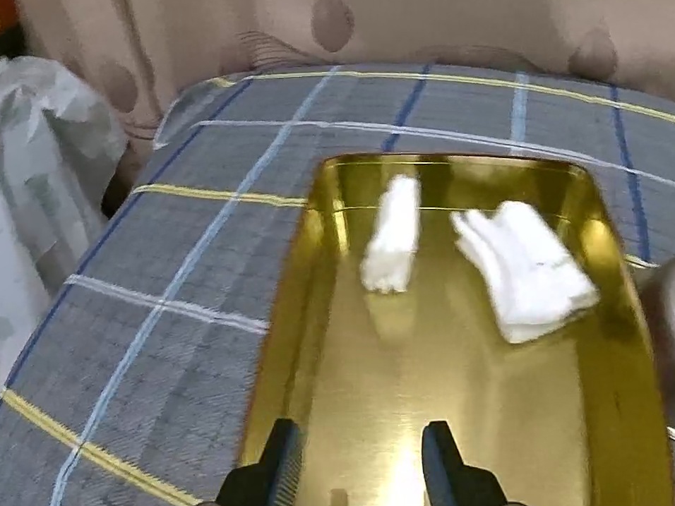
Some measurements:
Input: Please compare the grey plaid-covered bed at 156,266 and the rolled white cloth at 392,238 and say which is nearer to the camera.
Output: The rolled white cloth.
Input: Does the rolled white cloth at 392,238 measure less than 5 cm from side to side? Reply YES or NO.
Output: YES.
Input: depth of the gold tray at 635,325
Output: 17.7 cm.
Input: Give me a length estimate for the rolled white cloth at 392,238.
Output: 7.2 cm.
